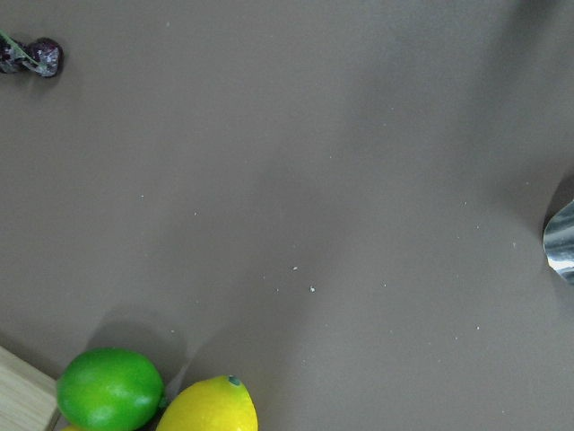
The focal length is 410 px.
How far away does point (440, 323) sit from the point where this was shot (centimetres)? Just the number.
29.1
How far away does point (426, 30) sit from the point where this was shot (centimetres)? Just the number.
28.7
Camera distance of point (291, 17) (centimetres)? Just the number.
29.4
Work out how far point (195, 51) is from the camera's viewpoint. Measure in centimetres. Just the number.
30.0
What's the range from the camera to point (327, 14) (centimetres)? Just the number.
29.2
So how far away from us is point (159, 309) in this picture (centimetres)? Just the number.
30.7
Point (115, 17) from point (291, 17), distance (centimetres)? Just the number.
12.9
More than 20 centimetres between the camera and point (115, 17)?
yes
